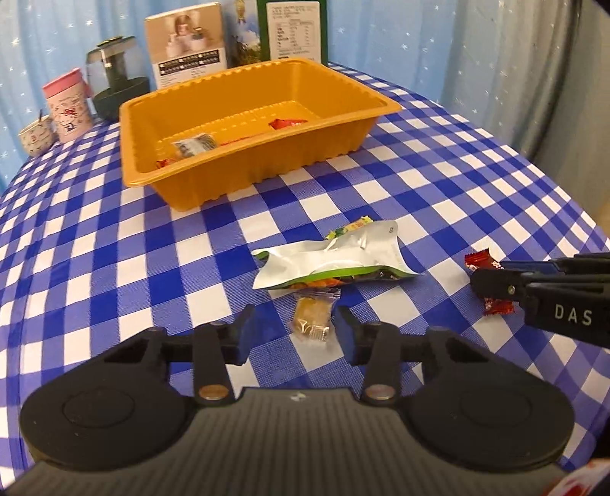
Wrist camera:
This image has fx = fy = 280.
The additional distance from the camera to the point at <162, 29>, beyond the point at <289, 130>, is 122 millimetres.
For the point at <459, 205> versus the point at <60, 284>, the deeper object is the point at <459, 205>.
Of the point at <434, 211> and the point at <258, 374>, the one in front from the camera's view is the point at <258, 374>.
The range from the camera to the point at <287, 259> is 178 millimetres.
